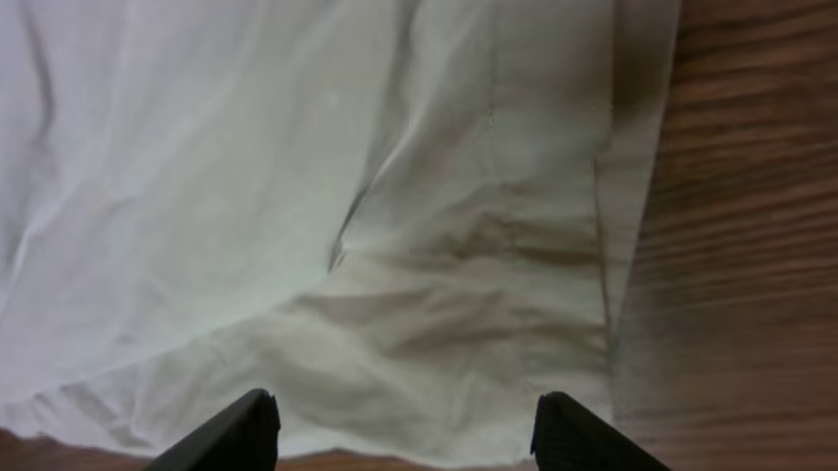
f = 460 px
How should I move, left or right, to get my gripper in line with the cloth located at (282,198)?
A. right B. left
=> B
Would a 1.2 in advance of the TCP along its approach vector fall short of the cloth located at (282,198)?
A. No B. Yes
=> B
